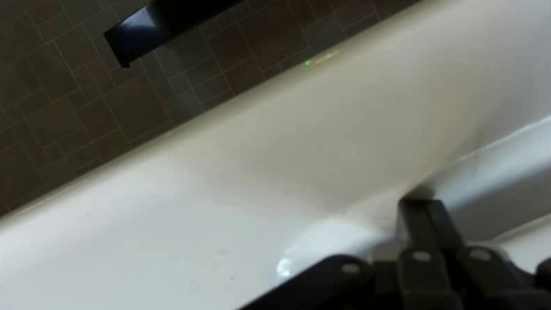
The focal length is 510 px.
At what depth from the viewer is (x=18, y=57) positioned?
1222 millimetres

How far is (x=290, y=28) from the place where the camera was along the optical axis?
1.088m

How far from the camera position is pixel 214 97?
3.752ft

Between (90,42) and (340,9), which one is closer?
(340,9)

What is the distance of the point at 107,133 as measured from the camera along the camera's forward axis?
1.207 meters

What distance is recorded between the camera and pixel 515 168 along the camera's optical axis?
0.503 feet

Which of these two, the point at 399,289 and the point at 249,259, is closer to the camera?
the point at 399,289

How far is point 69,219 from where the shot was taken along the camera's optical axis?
0.179m

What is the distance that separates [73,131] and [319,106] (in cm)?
116.6

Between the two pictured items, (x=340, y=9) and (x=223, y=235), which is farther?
(x=340, y=9)

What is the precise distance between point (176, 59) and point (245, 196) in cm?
102.4

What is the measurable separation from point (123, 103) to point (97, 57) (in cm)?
11.3

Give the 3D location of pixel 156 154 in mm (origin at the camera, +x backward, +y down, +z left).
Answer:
(-170, 0, 38)

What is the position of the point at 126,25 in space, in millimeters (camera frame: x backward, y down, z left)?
(-1041, -252, 287)

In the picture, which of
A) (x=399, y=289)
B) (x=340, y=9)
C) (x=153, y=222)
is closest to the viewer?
(x=399, y=289)

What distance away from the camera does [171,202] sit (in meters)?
0.172

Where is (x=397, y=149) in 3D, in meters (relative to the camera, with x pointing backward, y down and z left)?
(-0.156, -0.002, -0.038)

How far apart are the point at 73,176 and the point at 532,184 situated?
48.08 inches

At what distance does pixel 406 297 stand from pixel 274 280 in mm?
78

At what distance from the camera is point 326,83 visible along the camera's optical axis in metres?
0.156

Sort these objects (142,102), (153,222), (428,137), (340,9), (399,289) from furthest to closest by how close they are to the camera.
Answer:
(142,102) > (340,9) > (153,222) > (428,137) > (399,289)

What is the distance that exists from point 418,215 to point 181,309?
3.49 inches

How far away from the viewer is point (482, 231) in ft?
0.520
